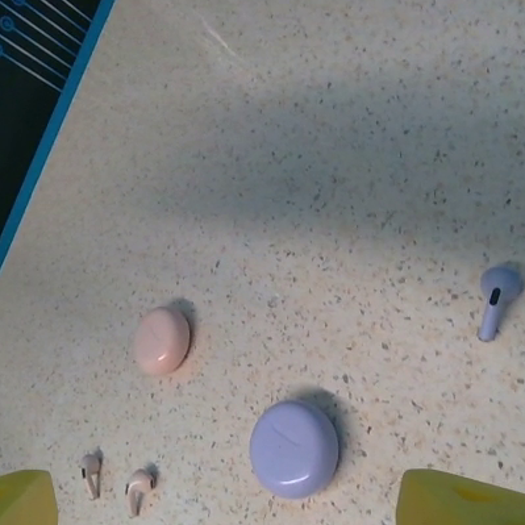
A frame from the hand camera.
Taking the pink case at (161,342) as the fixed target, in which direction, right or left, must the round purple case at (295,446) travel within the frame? left
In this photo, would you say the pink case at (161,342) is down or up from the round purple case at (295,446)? up
